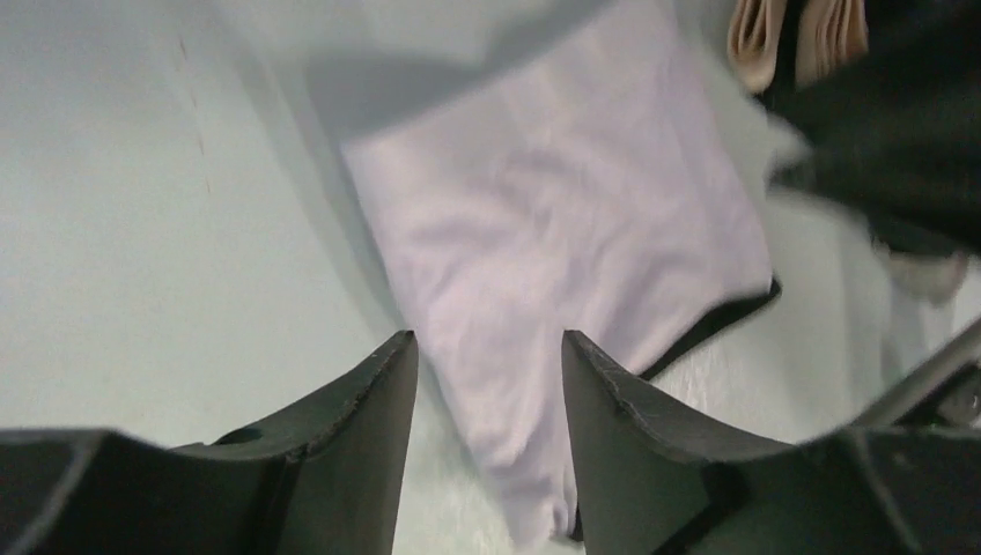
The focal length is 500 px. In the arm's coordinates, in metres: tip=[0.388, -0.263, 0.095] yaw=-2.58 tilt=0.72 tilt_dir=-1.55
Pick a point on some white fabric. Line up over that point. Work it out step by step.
White fabric: pixel (557, 205)
Going straight down, the gripper lands at: (415, 277)
Error right in the image: about 0.073 m
Error up in the image: about 0.027 m
Image right, in the arm's axes = (cos(yaw), sin(yaw)) = (cos(-2.58), sin(-2.58)) = (-0.846, -0.533)
Image up, in the arm's axes = (-sin(yaw), cos(yaw)) = (0.533, -0.846)
Move = error right * image right + error up * image up = 0.073 * (-0.846, -0.533) + 0.027 * (0.533, -0.846) = (-0.047, -0.062) m
New position = tip + move = (0.388, -0.263) + (-0.047, -0.062) = (0.341, -0.325) m
Distance to move = sqrt((-0.047)^2 + (-0.062)^2) = 0.078 m
Lined up before moving (within 0.02 m)? 0.078 >= 0.02, so no
